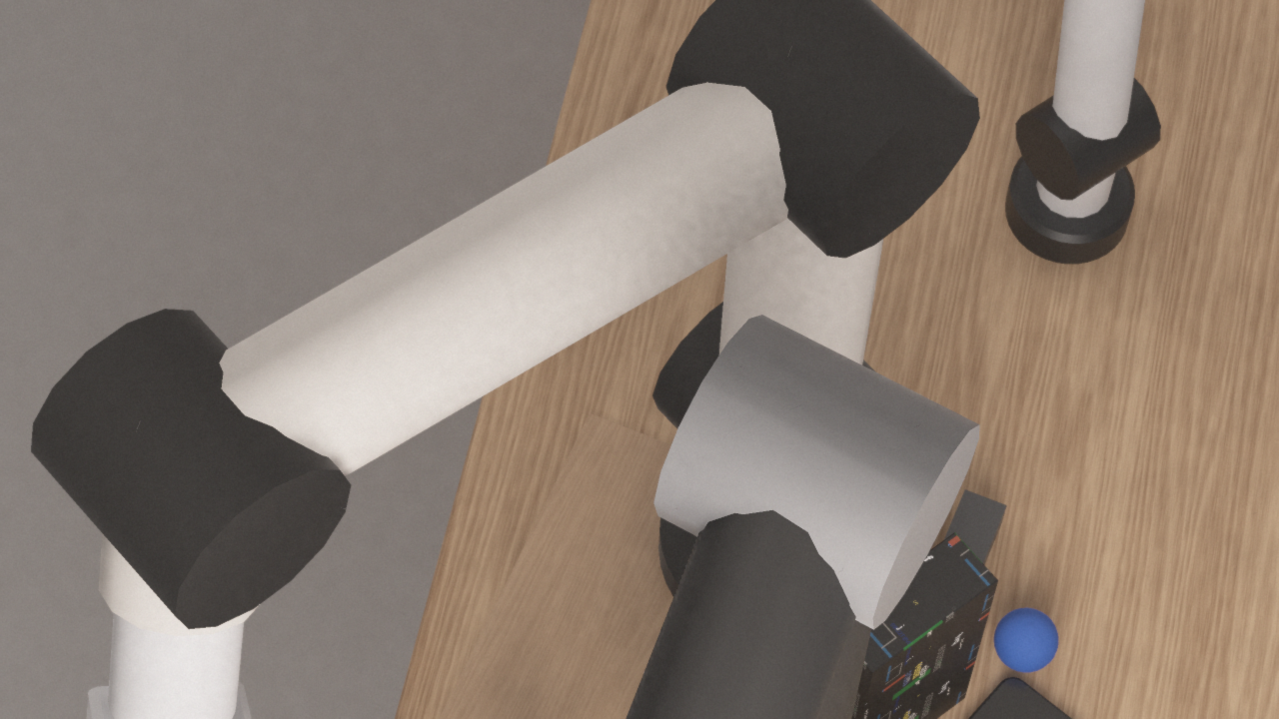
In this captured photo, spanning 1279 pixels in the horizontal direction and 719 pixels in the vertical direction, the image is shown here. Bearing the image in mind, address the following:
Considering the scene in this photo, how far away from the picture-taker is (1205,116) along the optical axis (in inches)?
85.26

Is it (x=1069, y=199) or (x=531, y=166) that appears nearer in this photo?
(x=1069, y=199)

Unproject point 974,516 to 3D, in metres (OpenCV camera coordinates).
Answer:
(0.210, 0.099, 1.990)

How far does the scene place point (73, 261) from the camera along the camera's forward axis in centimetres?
304.0

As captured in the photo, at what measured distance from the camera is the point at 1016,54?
2.187m

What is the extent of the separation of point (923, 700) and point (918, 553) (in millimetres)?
536

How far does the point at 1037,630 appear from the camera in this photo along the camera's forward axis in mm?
1938

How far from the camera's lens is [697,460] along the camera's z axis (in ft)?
4.373

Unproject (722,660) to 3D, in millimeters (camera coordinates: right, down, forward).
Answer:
(35, 125, 1312)

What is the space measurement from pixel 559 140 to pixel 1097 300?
377mm

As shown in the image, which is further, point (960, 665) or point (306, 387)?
point (960, 665)

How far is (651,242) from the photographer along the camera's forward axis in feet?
4.917

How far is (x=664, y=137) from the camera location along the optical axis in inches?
59.19

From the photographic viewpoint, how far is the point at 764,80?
1502 mm

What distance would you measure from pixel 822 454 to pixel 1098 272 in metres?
0.825

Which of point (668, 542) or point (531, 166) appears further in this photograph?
point (531, 166)

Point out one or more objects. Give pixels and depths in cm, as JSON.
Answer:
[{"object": "box", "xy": [928, 638], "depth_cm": 179.6}]

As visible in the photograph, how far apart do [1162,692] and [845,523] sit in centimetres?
70.4
